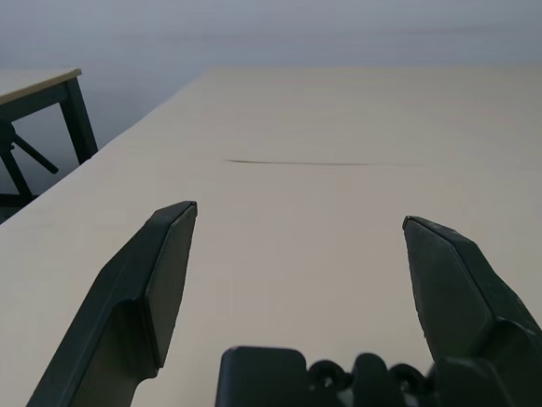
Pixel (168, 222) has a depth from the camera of 100 mm.
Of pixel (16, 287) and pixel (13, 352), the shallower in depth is pixel (13, 352).
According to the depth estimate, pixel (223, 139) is 493 mm from the camera.
